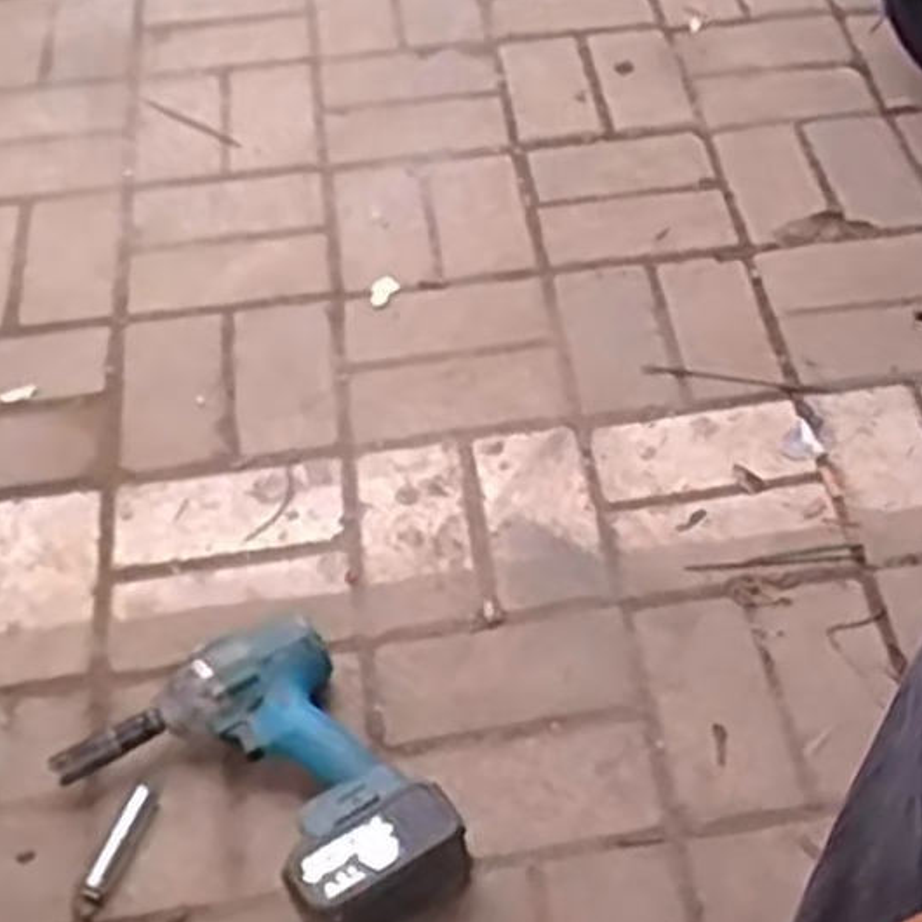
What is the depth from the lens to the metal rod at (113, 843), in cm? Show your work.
Edge pixels: (153, 784), (79, 916)
Real size across the view: about 10.2 cm
Size in pixels = sqrt((153 - 79)^2 + (916 - 784)^2) = 151 px
Focal length: about 1290 px
Distance from the camera = focal length * real size / size in pixels = 1290 * 10.2 / 151 = 87.1 cm
